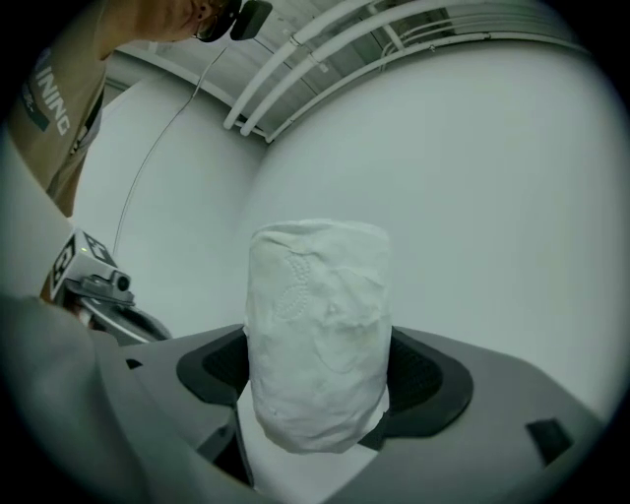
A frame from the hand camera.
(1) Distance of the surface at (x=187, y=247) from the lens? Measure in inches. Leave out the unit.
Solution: 31.5
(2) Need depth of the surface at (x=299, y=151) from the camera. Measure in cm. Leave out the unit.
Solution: 78.7
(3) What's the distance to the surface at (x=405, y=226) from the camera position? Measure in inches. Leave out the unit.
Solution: 11.2
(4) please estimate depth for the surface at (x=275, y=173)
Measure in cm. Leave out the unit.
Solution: 90.5
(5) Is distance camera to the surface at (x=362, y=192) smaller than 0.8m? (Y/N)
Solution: Y
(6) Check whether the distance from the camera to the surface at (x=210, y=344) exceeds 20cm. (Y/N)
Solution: N
